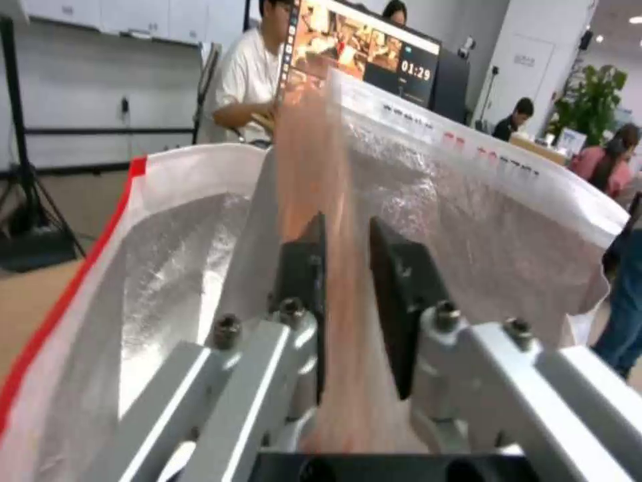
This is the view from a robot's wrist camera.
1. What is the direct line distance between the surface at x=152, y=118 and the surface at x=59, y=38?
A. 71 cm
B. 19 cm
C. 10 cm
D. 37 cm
A. 71 cm
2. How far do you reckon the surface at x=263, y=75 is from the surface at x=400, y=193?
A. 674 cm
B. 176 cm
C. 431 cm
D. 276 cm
B. 176 cm
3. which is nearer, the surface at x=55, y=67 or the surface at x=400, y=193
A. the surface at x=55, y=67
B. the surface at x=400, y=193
B. the surface at x=400, y=193
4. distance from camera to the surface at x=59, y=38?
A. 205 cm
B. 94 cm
A. 205 cm
